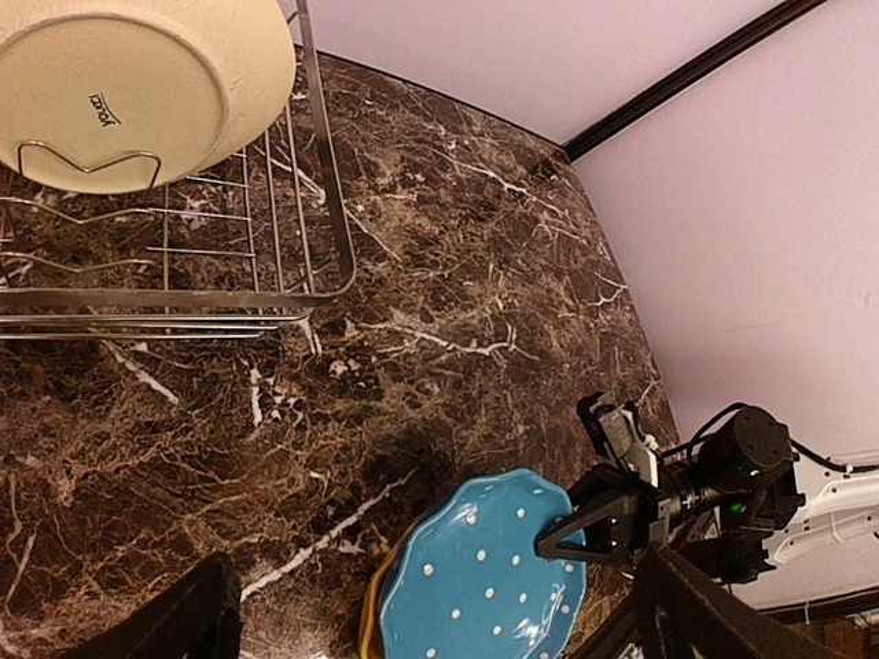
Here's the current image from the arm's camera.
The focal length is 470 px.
1. Please say whether the blue plate near (x=471, y=591) appears left or right of the rack near (x=234, y=250) in the photo.
right
2. Would a rightward motion of the gripper carry it away from the white bowl near (x=120, y=81)? Write 1 for yes and 0 for no.
1
3. Would carrying the white bowl near (x=120, y=81) to the rack near (x=234, y=250) move it farther from the camera or closer to the camera?
farther
4. Destination is the blue plate near (x=471, y=591). Moving the white bowl near (x=120, y=81) there: closer to the camera or farther from the camera?
farther
5. To reach the white bowl near (x=120, y=81) in this image, which way should the blue plate near (x=471, y=591) go vertically?
up
6. From the blue plate near (x=471, y=591), which vertical direction in the image leads to the rack near (x=234, y=250)? Say up or down.
up
